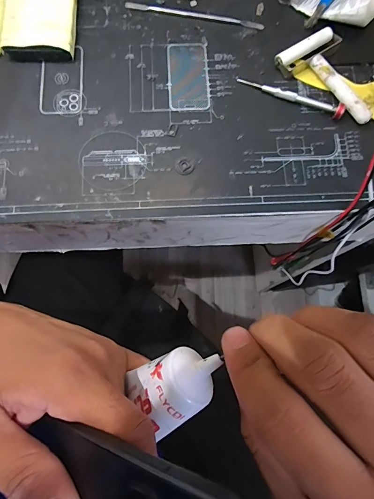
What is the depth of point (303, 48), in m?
0.381
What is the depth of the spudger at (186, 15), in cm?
40.8
